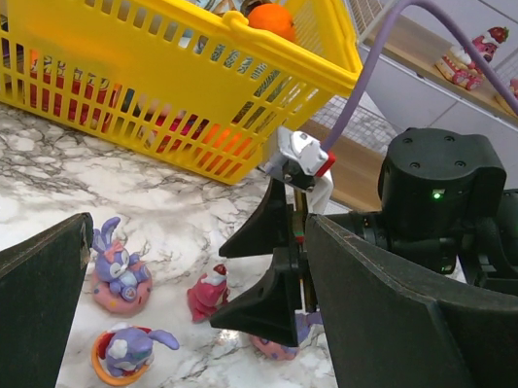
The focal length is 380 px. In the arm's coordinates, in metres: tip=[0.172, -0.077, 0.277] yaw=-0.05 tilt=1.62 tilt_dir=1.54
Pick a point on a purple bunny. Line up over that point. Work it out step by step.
Purple bunny: at (115, 262)
Spot straight below the gripper: (82, 386)
Offset right in the image: about 0.001 m
Offset up in the image: about 0.096 m
Image right, in the arm's axes = (cos(yaw), sin(yaw)) = (cos(-0.05), sin(-0.05)) = (0.999, -0.050)
Image up, in the arm's axes = (-sin(yaw), cos(yaw)) = (0.050, 0.999)
Move = offset right * image right + offset up * image up = 0.001 * (0.999, -0.050) + 0.096 * (0.050, 0.999) = (0.006, 0.096) m
New position = tip + move = (0.172, -0.077) + (0.006, 0.096) = (0.178, 0.019) m
Distance to move = sqrt(0.006^2 + 0.096^2) = 0.096 m
Already lined up (within 0.02 m)? 0.096 >= 0.02, so no
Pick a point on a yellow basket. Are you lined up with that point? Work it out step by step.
Yellow basket: at (56, 34)
Spot straight below the gripper: (82, 386)
Offset right in the image: about -0.114 m
Offset up in the image: about 0.273 m
Image right, in the arm's axes = (cos(yaw), sin(yaw)) = (cos(-0.05), sin(-0.05)) = (0.999, -0.050)
Image up, in the arm's axes = (-sin(yaw), cos(yaw)) = (0.050, 0.999)
Move = offset right * image right + offset up * image up = -0.114 * (0.999, -0.050) + 0.273 * (0.050, 0.999) = (-0.100, 0.278) m
New position = tip + move = (0.172, -0.077) + (-0.100, 0.278) = (0.072, 0.201) m
Distance to move = sqrt((-0.100)^2 + 0.278^2) = 0.295 m
Lined up (within 0.02 m)? 0.295 >= 0.02, so no
